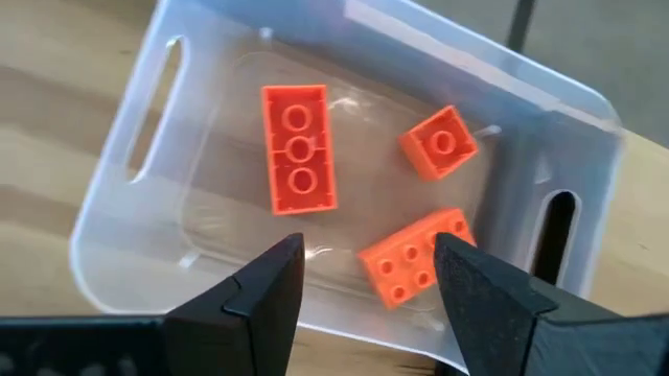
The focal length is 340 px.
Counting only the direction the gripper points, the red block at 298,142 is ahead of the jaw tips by 75 mm.
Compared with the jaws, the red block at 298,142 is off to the left.
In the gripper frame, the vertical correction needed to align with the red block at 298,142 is 17 mm up.
